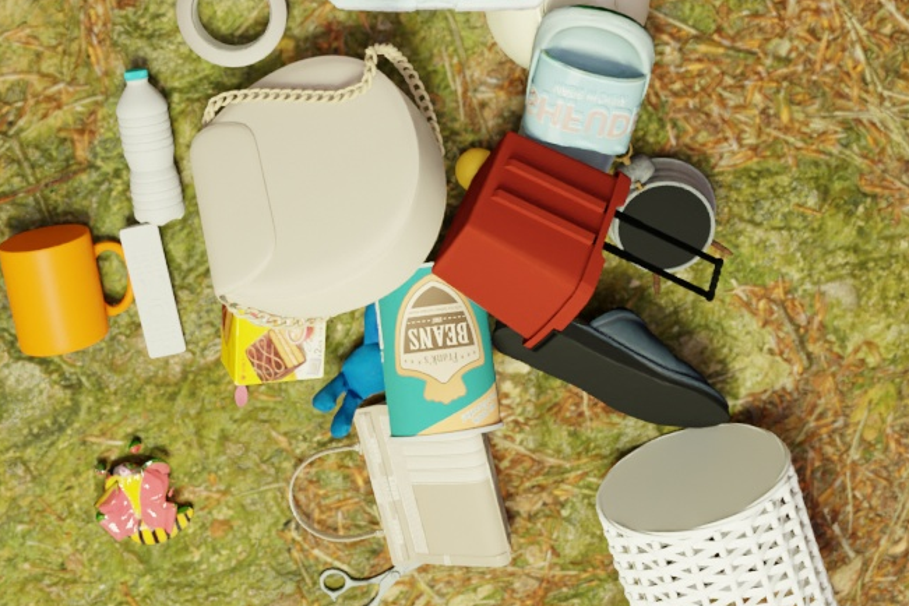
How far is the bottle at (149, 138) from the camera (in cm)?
112.5
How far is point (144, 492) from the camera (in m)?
1.186
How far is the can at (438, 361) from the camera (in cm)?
110.4
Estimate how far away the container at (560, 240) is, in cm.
105.6
